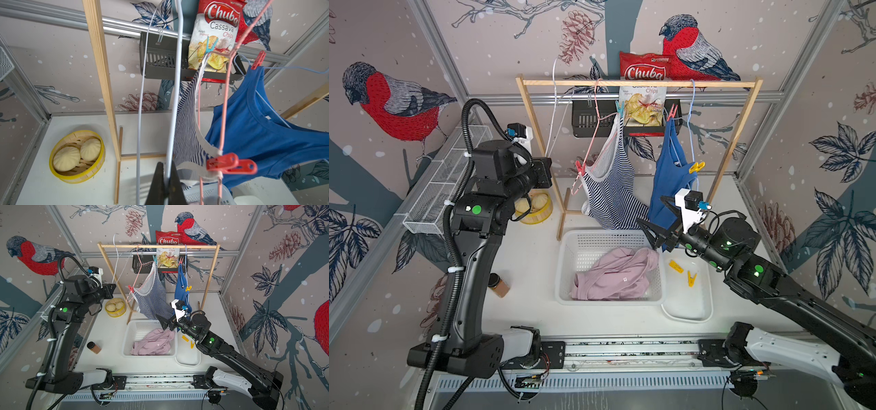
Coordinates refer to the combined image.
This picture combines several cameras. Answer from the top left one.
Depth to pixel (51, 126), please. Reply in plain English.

Depth: 50.7 cm.

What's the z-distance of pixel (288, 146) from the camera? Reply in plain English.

Somewhere near 30.1 cm.

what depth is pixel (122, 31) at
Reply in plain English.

About 35.9 cm.

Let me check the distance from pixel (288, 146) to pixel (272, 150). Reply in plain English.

Around 3.9 cm.

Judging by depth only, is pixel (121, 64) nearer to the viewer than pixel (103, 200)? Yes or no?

No

